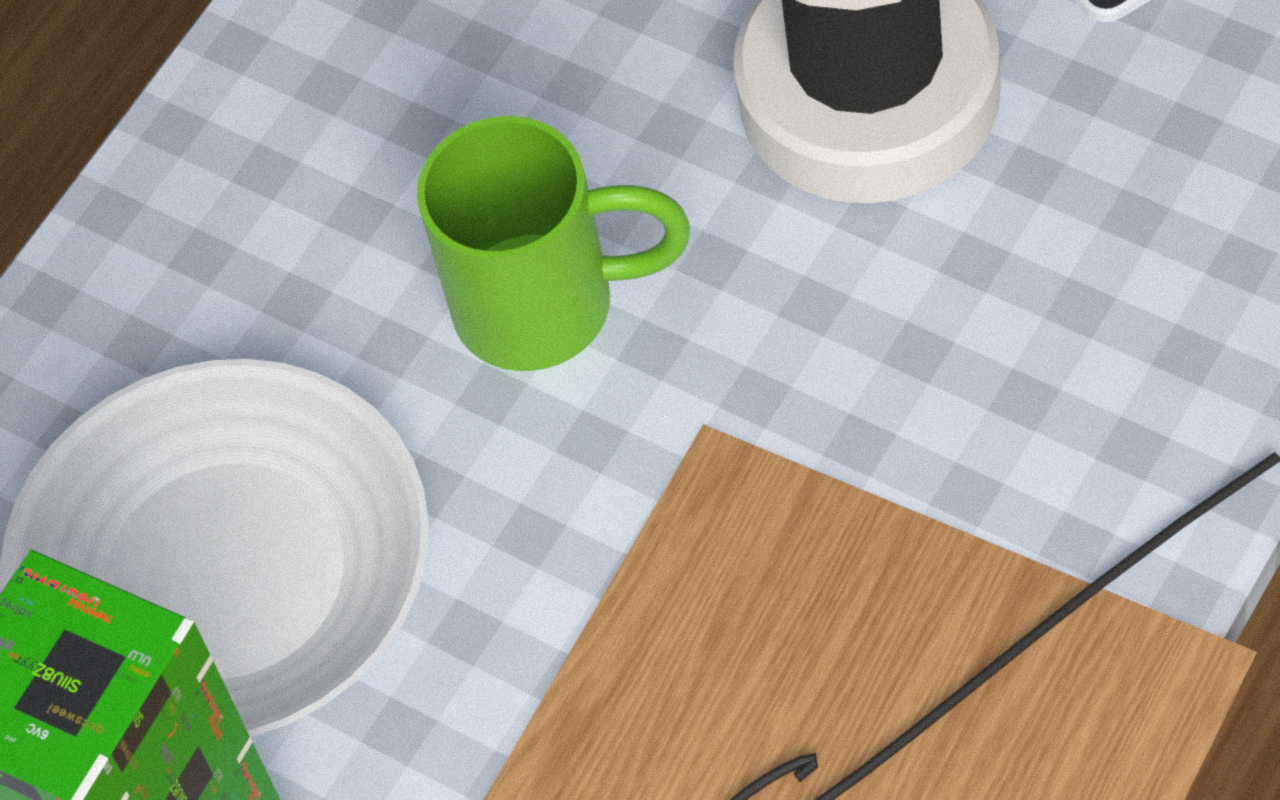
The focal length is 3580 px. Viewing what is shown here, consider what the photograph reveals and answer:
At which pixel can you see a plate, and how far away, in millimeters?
(241, 522), 1408 millimeters

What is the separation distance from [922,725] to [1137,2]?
0.34m

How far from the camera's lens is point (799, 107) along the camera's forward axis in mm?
1440

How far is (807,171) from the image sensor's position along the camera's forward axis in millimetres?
1442

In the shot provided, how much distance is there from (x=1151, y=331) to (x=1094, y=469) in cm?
6.6

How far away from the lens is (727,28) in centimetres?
150.7

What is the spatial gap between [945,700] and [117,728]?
0.34m

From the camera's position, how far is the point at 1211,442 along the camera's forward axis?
138.4cm

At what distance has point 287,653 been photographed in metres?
1.38

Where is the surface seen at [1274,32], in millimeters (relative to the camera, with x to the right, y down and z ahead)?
(261, -151, 1476)

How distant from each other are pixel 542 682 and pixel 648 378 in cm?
13.8

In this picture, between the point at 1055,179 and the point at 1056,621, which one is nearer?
the point at 1056,621

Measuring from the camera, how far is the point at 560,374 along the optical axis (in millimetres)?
1431

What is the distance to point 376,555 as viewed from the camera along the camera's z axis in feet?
4.55

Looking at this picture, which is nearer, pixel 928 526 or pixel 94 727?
pixel 94 727

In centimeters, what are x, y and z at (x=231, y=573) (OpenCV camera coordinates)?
(-15.9, 6.8, 139.7)

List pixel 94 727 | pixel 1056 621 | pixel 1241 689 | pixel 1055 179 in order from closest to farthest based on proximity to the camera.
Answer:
pixel 94 727 < pixel 1056 621 < pixel 1055 179 < pixel 1241 689

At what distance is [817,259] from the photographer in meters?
1.45
